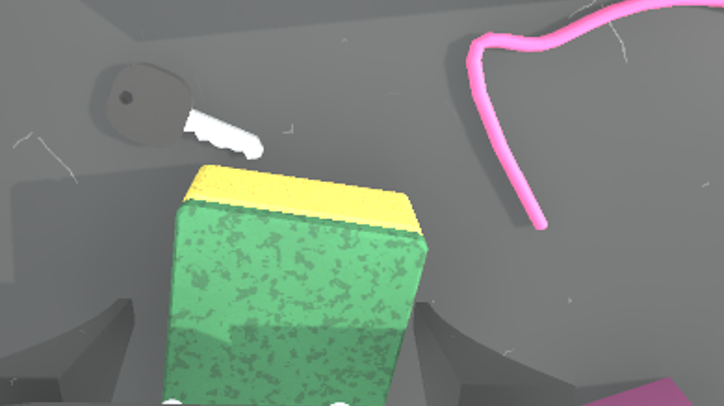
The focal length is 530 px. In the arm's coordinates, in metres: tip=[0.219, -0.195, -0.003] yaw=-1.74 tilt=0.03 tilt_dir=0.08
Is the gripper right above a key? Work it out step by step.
Key: pixel (168, 112)
Going straight down, the gripper lands at: (275, 289)
Gap right in the image ≈ -0.029 m
Gap up in the image ≈ 0.060 m
Image right, in the arm's axes = (cos(yaw), sin(yaw)) = (cos(-1.74), sin(-1.74)) = (-0.168, -0.986)
Image up, in the arm's axes = (-sin(yaw), cos(yaw)) = (0.986, -0.168)
Move = gap right * image right + gap up * image up = -0.029 * (-0.168, -0.986) + 0.060 * (0.986, -0.168) = (0.064, 0.019) m
Goal = tip + move = (0.219, -0.195) + (0.064, 0.019) = (0.283, -0.176) m
Distance to move = sqrt(0.064^2 + 0.019^2) = 0.067 m
Lined up (within 0.02 m)? 0.067 >= 0.02, so no
